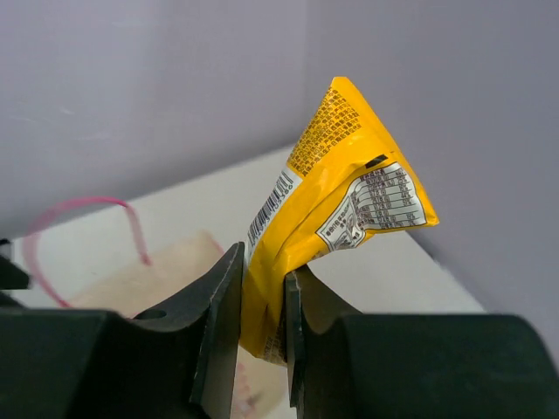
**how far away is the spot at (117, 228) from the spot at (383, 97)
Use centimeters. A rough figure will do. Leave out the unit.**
57

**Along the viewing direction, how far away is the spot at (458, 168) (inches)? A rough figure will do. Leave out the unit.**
20

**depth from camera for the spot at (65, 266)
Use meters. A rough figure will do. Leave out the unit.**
0.63

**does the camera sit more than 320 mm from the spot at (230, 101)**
Yep

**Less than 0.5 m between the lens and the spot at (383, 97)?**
Nope

